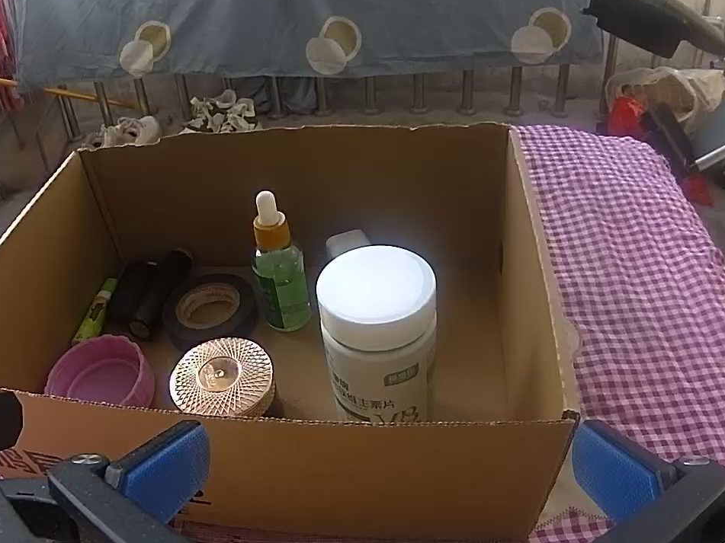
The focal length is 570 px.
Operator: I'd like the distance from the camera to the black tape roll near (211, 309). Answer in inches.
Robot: Somewhere near 14.8 inches.
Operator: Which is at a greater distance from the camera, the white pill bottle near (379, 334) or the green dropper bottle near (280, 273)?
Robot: The green dropper bottle is deeper.
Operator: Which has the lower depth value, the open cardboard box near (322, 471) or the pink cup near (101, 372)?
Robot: The open cardboard box is the nearer one.
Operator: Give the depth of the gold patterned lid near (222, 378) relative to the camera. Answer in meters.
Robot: Looks like 0.284 meters.
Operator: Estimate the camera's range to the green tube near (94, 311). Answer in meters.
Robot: Roughly 0.370 meters from the viewpoint.
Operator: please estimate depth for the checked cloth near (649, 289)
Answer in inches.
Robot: 14.7 inches or so.
